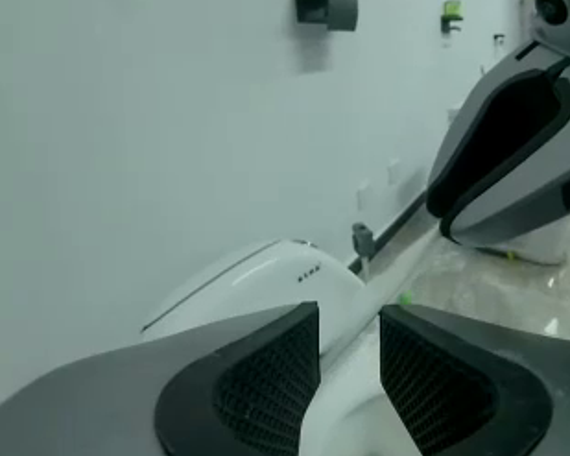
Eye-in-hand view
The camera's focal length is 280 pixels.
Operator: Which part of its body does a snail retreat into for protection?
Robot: A snail retreats into its shell for protection.
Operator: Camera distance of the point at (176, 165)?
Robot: 590 millimetres
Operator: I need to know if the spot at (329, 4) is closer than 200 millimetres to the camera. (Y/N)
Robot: N
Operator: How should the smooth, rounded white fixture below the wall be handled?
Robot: It should be touched gently and without hard knocks, so that its glossy surface is not scratched or chipped.
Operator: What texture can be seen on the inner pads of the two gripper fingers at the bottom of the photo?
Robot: The inner pads have a fine, mesh-like grid texture.
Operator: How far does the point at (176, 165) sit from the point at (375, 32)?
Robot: 847 millimetres
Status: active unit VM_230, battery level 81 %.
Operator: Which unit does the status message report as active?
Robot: The status message reports VM_230 as the active unit.
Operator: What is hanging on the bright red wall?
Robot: The wall is pale, not red.
